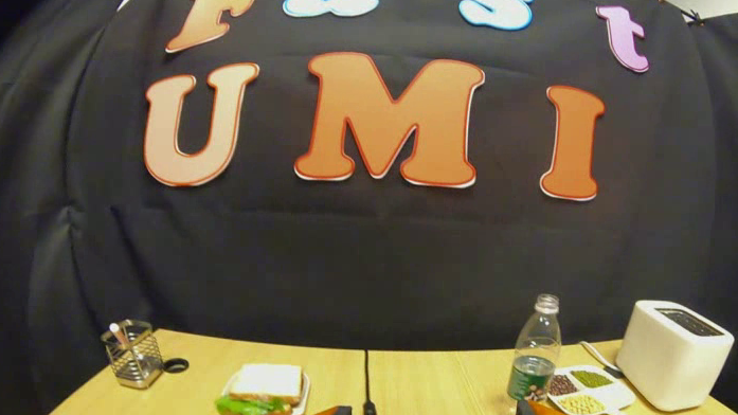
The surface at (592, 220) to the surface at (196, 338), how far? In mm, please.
969 mm.

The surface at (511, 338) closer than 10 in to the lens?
No.

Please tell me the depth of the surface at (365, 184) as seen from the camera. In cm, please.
68.3 cm.

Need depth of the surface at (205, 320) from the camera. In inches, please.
29.1 in.

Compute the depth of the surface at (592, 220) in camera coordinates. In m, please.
0.650 m.

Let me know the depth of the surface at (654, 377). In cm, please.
34.8 cm.

